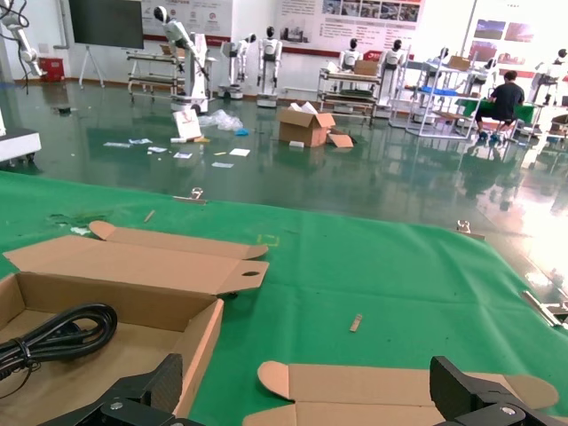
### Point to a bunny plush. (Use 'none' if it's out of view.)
none

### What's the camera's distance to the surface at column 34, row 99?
Approx. 185.8 inches

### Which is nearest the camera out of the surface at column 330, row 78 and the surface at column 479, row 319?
The surface at column 479, row 319

